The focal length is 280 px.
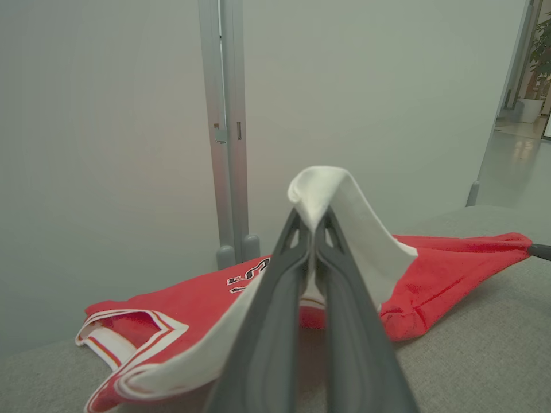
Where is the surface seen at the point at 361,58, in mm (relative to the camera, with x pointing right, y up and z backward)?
(199, 343, -619)

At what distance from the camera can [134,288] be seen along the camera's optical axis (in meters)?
0.575

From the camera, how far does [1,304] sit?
481mm

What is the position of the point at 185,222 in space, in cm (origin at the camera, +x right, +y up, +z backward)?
(-17.7, -3.2, -57.6)

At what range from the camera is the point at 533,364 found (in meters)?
0.216

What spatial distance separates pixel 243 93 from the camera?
1.768 ft

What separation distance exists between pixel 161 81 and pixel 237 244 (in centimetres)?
36.5

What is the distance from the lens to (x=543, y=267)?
33.6 cm

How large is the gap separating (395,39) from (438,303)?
63.6 centimetres

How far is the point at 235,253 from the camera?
25.39 inches

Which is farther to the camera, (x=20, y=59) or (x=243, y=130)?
(x=243, y=130)

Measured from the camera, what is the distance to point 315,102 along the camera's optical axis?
614 mm

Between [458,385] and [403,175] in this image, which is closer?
[458,385]

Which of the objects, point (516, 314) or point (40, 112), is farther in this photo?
point (40, 112)

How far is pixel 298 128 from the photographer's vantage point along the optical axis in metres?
0.620

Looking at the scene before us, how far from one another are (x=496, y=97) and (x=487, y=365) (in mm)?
1043

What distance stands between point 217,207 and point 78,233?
9.35 inches

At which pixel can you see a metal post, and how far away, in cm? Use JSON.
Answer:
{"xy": [220, 115], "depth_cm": 53.2}
